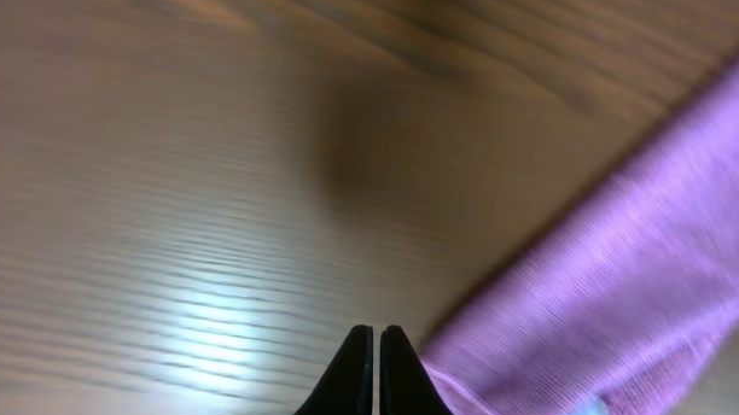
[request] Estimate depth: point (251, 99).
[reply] about 186 millimetres
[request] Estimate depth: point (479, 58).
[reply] about 200 millimetres
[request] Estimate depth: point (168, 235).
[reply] about 187 millimetres
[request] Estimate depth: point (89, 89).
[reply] about 176 millimetres
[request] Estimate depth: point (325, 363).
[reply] about 206 millimetres
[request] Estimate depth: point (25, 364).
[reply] about 185 millimetres
